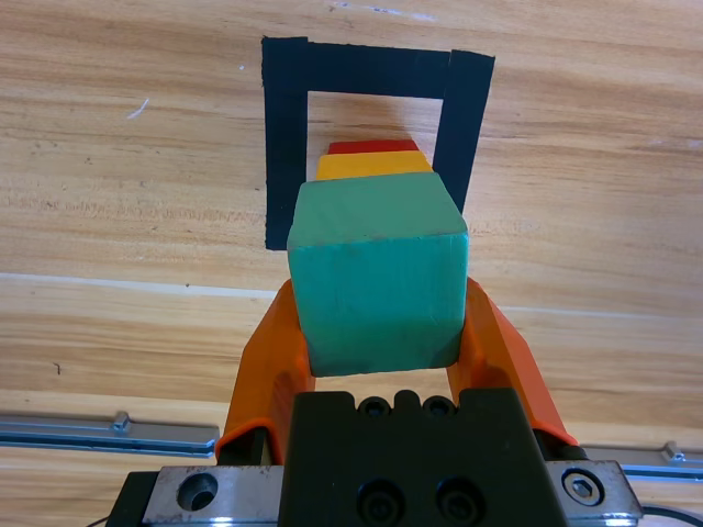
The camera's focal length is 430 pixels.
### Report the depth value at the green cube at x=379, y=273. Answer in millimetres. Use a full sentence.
The photo places the green cube at x=379, y=273 at a depth of 100mm.

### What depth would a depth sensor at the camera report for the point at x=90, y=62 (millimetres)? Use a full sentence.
Measured from the camera, the point at x=90, y=62 is 191mm away.

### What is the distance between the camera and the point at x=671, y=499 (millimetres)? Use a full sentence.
The point at x=671, y=499 is at a depth of 338mm.

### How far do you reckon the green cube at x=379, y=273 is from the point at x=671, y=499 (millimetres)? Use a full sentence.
The 3D distance between the green cube at x=379, y=273 and the point at x=671, y=499 comes to 388mm.

